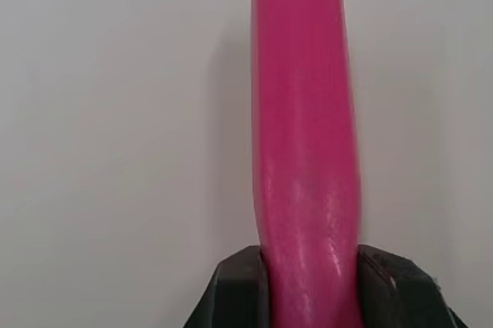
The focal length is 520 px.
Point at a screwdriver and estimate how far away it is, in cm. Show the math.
Position in the image: (300, 135)
Edges: (261, 245), (356, 239)
Apparent span = √((356 - 261)² + (245 - 239)²) = 95 px
Real span ≈ 1.6 cm
Depth = focal length · real span / apparent span = 520 · 1.6 / 95 = 8.8 cm
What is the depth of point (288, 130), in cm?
9.5
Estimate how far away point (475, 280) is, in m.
0.107
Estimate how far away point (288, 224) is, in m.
0.088
